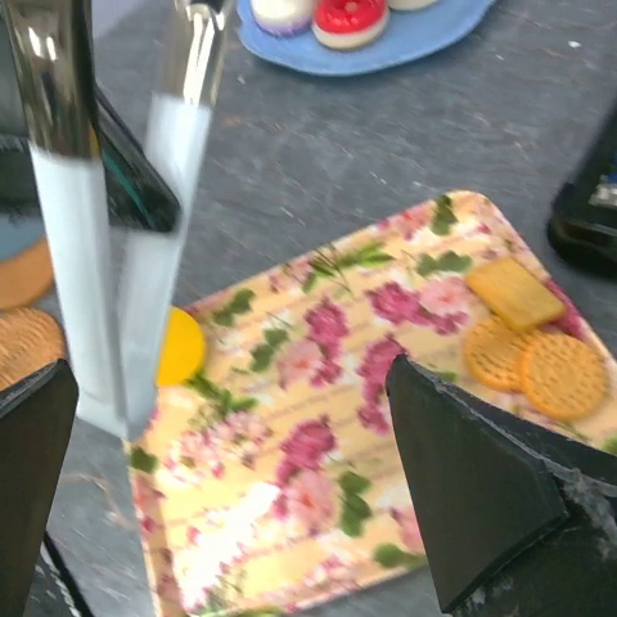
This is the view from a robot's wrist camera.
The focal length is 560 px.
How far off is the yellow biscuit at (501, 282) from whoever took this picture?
about 13.7 inches
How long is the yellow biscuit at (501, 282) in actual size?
about 2.2 inches
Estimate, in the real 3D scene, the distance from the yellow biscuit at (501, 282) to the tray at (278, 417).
about 6.5 inches
